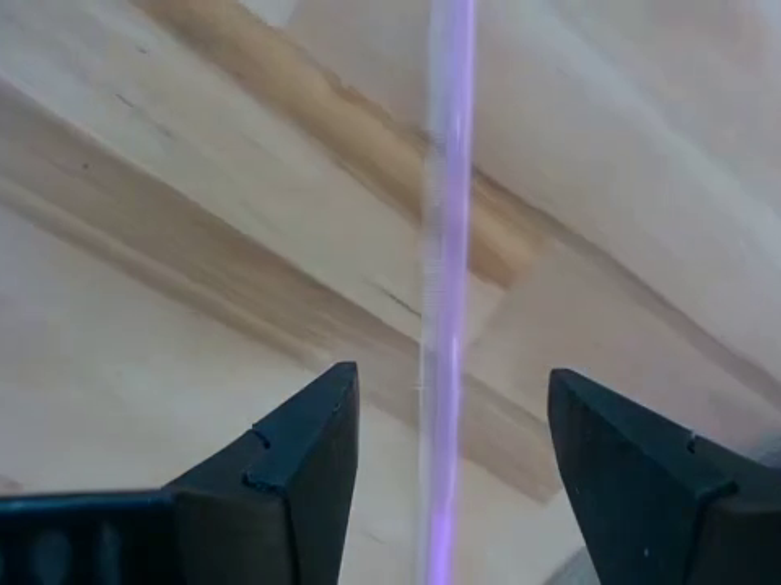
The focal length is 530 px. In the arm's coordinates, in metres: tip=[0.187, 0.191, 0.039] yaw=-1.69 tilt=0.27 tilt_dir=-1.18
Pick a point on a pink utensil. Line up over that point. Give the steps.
Pink utensil: pixel (448, 307)
Where the gripper would land: (423, 343)
Error right in the picture ≈ 0.007 m
Error up in the picture ≈ 0.009 m
Picture right, in the arm's axes = (cos(yaw), sin(yaw)) = (cos(-1.69), sin(-1.69)) = (-0.119, -0.993)
Picture up, in the arm's axes = (-sin(yaw), cos(yaw)) = (0.993, -0.119)
Move = error right · picture right + error up · picture up = 0.007 · (-0.119, -0.993) + 0.009 · (0.993, -0.119) = (0.008, -0.008) m
Goal = tip + move = (0.187, 0.191) + (0.008, -0.008) = (0.195, 0.183) m
Length of the move = √(0.008² + (-0.008)²) = 0.011 m
Lined up to begin with (within 0.02 m)? 0.011 < 0.02, so yes
